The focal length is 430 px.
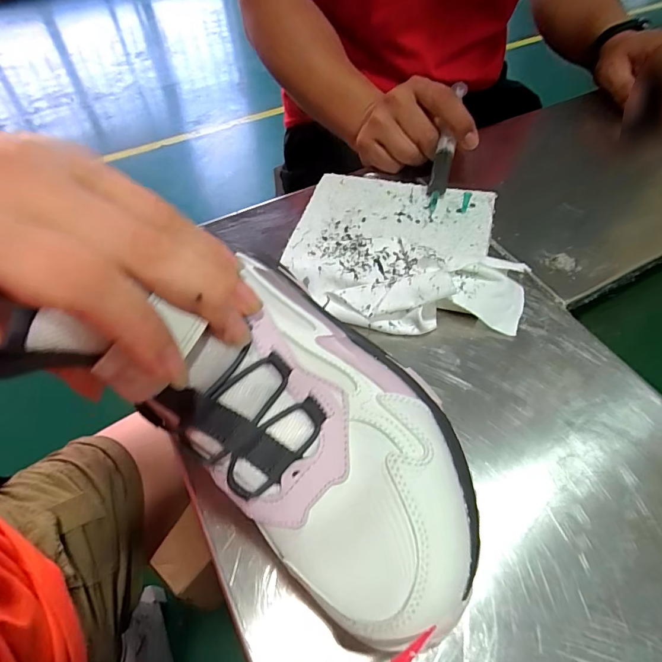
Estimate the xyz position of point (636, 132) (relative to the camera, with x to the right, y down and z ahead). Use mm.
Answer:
(370, -241, 520)

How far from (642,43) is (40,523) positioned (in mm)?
801

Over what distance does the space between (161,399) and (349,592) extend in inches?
4.14

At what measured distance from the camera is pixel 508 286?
31.7 centimetres

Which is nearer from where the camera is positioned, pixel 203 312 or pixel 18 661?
pixel 203 312

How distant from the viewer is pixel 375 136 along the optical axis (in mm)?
431

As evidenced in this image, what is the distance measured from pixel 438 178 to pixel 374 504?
0.302m

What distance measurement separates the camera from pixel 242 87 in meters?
2.215

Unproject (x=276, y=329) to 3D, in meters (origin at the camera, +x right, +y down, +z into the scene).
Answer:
(-0.025, -0.001, 0.197)

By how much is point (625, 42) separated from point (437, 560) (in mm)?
633

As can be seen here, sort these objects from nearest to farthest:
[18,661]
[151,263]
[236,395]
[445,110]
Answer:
[151,263]
[236,395]
[18,661]
[445,110]

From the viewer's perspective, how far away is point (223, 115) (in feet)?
6.439

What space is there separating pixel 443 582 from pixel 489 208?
0.314 metres

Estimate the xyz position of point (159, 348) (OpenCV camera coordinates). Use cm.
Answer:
(-5.6, 0.6, 14.0)

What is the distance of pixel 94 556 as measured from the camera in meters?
0.401

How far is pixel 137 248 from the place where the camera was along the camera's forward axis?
0.472 feet

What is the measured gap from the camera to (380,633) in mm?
159

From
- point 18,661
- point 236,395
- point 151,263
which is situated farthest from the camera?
point 18,661

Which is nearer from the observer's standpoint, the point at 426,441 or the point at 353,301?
the point at 426,441

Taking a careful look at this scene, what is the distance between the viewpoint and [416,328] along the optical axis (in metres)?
0.314

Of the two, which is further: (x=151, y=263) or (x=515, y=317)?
(x=515, y=317)

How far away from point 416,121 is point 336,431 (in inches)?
13.21

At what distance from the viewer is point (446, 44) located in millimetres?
616
